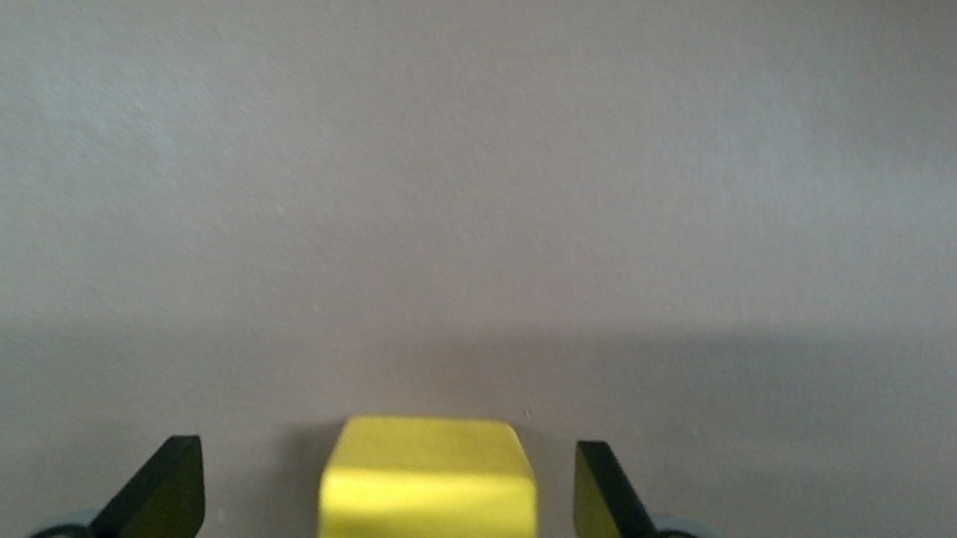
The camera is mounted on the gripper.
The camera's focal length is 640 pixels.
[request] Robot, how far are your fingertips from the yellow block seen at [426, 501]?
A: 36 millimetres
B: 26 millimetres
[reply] B
